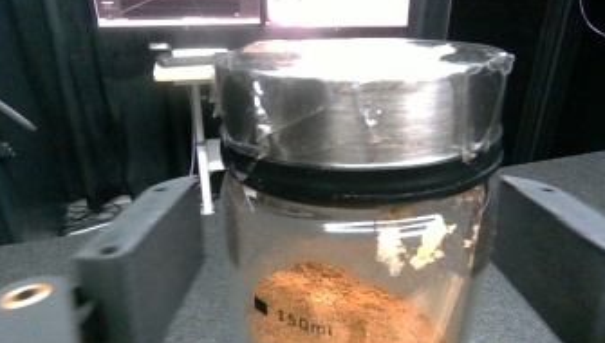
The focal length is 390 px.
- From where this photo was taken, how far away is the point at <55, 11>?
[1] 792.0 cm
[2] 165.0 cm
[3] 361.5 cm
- [2] 165.0 cm
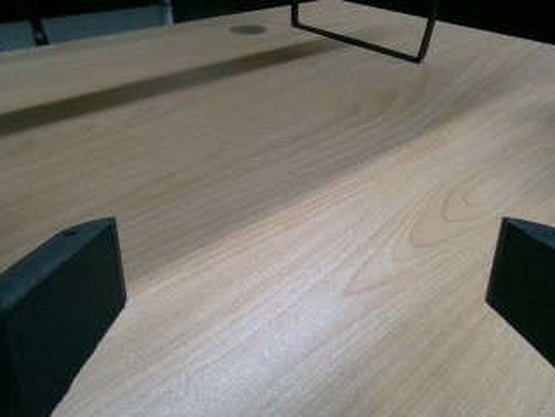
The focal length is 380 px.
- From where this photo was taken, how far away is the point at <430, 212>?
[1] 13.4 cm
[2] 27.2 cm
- [2] 27.2 cm
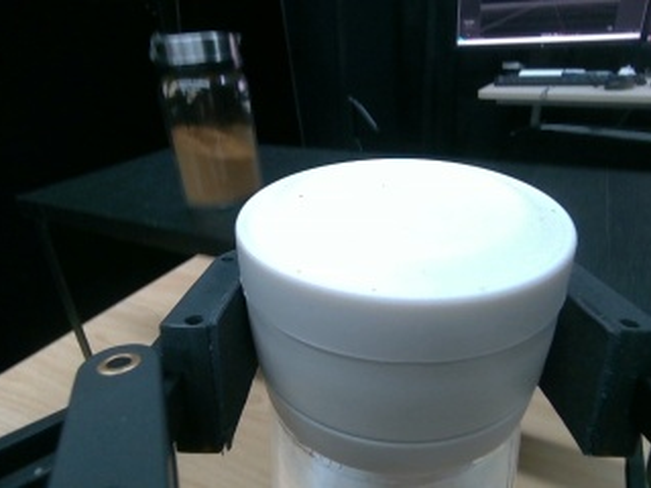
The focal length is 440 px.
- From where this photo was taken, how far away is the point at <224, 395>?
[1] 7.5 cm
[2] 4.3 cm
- [1] 7.5 cm
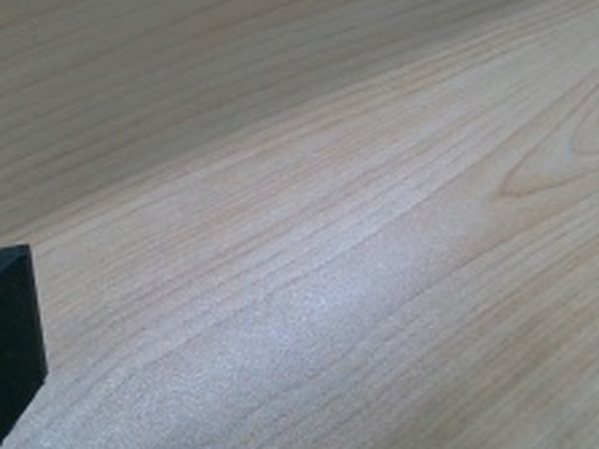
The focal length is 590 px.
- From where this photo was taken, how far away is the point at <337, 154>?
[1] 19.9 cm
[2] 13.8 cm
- [1] 19.9 cm
